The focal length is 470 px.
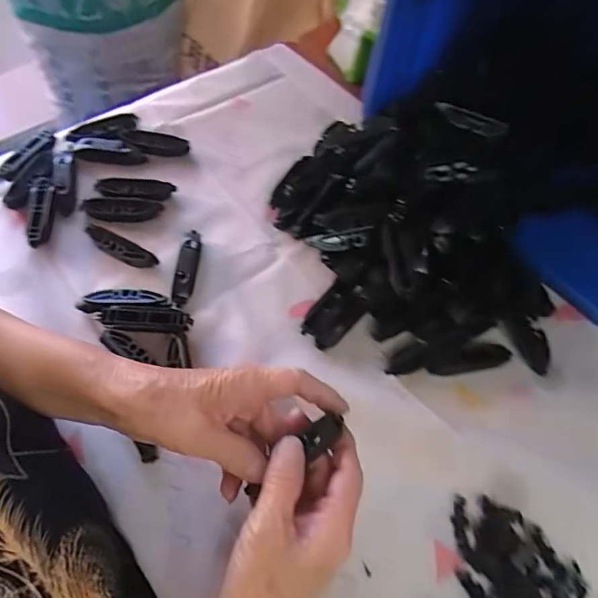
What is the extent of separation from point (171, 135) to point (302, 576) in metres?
0.467

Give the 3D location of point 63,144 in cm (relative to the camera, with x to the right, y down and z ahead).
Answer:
(-25.8, -16.9, 51.7)

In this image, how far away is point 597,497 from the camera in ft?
1.219

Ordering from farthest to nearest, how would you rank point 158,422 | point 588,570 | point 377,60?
point 377,60 → point 588,570 → point 158,422

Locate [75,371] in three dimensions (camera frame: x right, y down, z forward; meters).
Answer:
(-0.142, 0.046, 0.301)

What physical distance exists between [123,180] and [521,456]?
1.492 feet

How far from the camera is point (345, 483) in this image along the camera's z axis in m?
0.295

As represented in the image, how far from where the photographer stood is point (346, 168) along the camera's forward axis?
19.20 inches

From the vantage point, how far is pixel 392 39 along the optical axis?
51.5cm

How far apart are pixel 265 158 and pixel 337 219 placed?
137mm

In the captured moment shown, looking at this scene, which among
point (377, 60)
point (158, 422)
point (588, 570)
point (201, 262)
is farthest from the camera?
point (377, 60)

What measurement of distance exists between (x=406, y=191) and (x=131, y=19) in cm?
72.7

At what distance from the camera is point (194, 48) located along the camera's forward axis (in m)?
0.933

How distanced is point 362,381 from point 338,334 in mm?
47

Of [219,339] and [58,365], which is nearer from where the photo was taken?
[58,365]

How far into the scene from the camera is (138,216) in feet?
1.571

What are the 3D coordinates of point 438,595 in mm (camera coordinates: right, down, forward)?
(100, 213, 340)

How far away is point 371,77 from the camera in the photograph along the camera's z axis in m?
0.630

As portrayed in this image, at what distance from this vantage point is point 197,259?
455 mm

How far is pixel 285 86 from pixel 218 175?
6.78 inches

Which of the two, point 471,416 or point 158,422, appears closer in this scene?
point 158,422

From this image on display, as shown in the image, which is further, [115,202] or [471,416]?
[115,202]

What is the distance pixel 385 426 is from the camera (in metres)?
0.401
